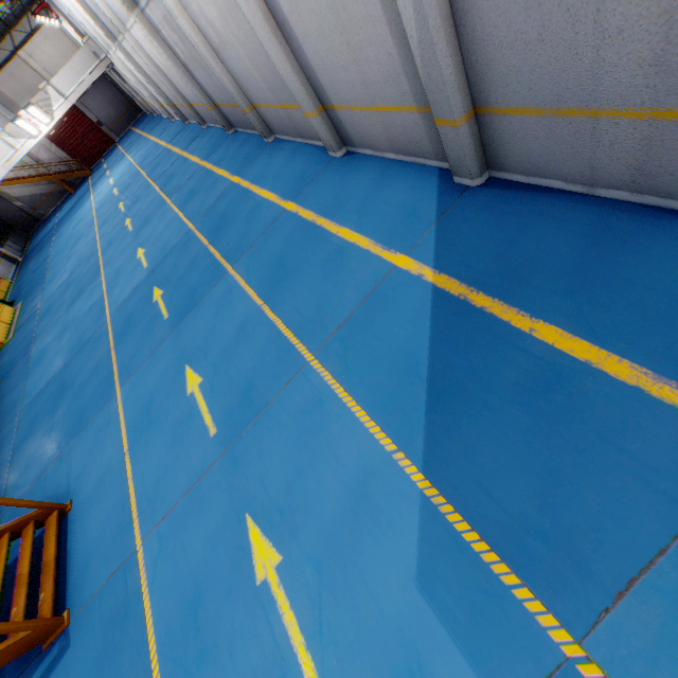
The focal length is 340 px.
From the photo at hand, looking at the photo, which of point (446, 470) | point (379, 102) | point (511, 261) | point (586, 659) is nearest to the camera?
point (586, 659)

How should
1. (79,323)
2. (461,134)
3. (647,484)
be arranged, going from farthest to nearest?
1. (79,323)
2. (461,134)
3. (647,484)

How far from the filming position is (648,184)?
3.51 metres

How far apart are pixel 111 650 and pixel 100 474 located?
3136 millimetres

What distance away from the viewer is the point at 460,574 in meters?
2.99

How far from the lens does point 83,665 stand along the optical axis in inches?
184

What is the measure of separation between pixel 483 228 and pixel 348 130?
4118 millimetres

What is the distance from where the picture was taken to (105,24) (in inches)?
601

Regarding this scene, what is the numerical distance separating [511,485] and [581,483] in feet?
1.78

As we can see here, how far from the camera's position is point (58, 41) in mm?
28031

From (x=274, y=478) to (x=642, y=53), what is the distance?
5.59 metres

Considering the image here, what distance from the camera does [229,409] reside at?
18.5 feet

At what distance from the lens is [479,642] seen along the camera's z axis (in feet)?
8.93

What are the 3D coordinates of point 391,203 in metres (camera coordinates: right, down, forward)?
(0.93, -2.40, 6.02)

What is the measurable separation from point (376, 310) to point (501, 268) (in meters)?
1.73

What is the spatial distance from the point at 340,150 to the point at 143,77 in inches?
650

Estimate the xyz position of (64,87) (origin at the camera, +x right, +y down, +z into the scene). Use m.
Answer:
(-17.26, -15.79, 21.28)

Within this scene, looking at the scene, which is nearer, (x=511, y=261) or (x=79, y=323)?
(x=511, y=261)

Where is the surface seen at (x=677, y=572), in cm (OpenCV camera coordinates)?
(237, 163, 237)

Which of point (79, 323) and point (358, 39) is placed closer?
point (358, 39)

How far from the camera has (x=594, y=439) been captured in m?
2.96

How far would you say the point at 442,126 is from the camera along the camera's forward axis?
4.66m

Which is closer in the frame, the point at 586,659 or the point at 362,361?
the point at 586,659
